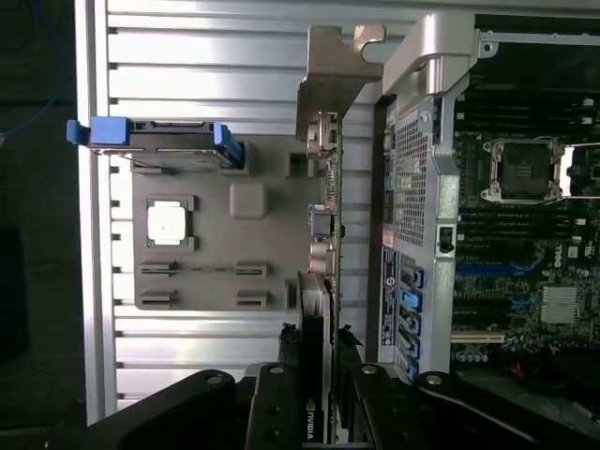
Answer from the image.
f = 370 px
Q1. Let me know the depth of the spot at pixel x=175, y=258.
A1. 43.8 centimeters

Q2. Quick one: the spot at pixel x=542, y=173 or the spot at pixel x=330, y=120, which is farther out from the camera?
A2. the spot at pixel x=542, y=173

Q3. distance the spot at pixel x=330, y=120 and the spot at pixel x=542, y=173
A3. 39.9 centimeters

